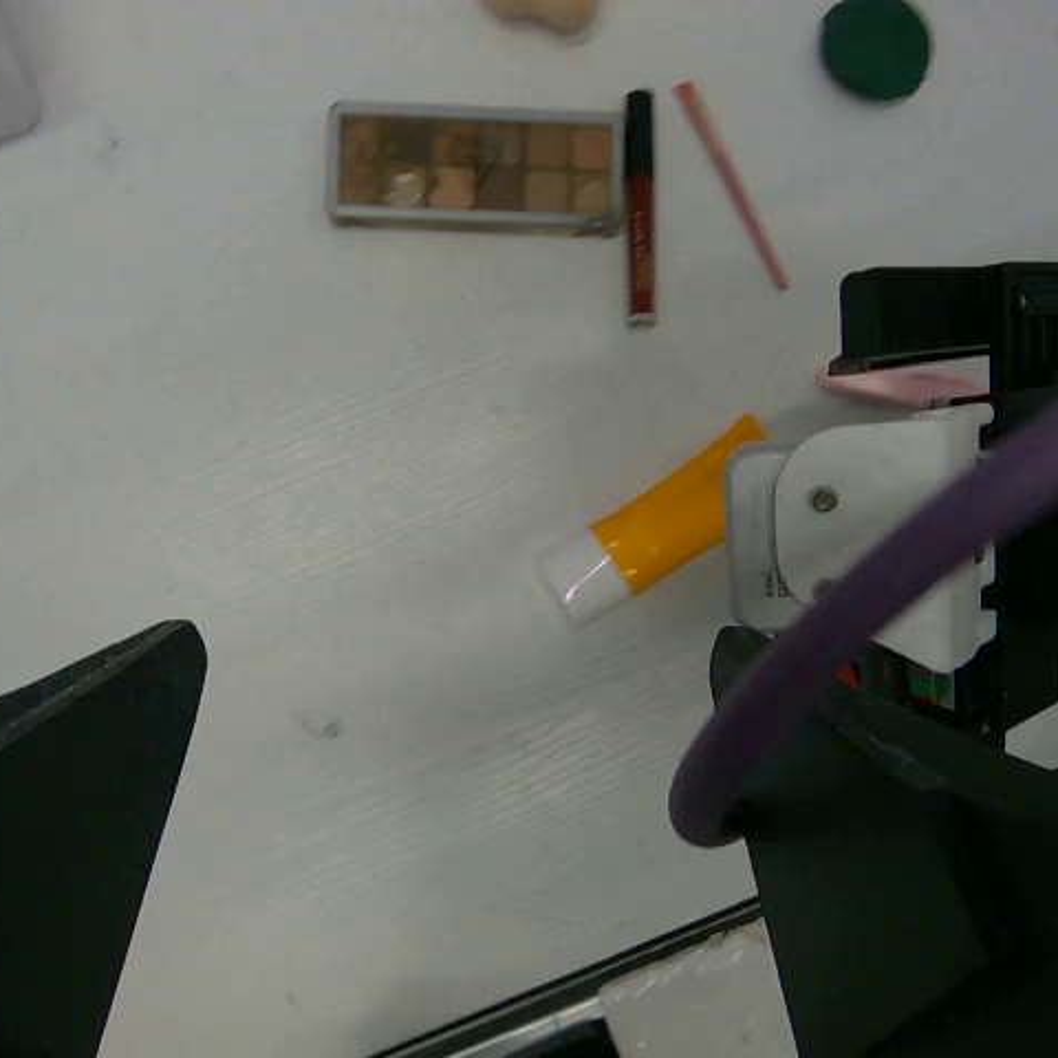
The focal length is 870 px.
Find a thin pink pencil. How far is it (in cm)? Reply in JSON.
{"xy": [688, 93], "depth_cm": 38.7}
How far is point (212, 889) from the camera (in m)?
0.367
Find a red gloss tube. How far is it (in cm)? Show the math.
Location: (640, 100)
Edge pixels: (638, 91), (641, 327)
Apparent span = √((641 − 638)² + (327 − 91)²) = 236 px
True span ≈ 10.5 cm
Depth = focal length × true span ÷ apparent span = 870 × 10.5 ÷ 236 = 38.7 cm
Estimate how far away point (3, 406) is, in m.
0.371
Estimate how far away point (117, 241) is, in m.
0.375
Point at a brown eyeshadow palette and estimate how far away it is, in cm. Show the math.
Location: (435, 166)
Edge pixels: (332, 162), (620, 174)
Apparent span = √((620 − 332)² + (174 − 162)²) = 288 px
True span ≈ 12.6 cm
Depth = focal length × true span ÷ apparent span = 870 × 12.6 ÷ 288 = 38.1 cm
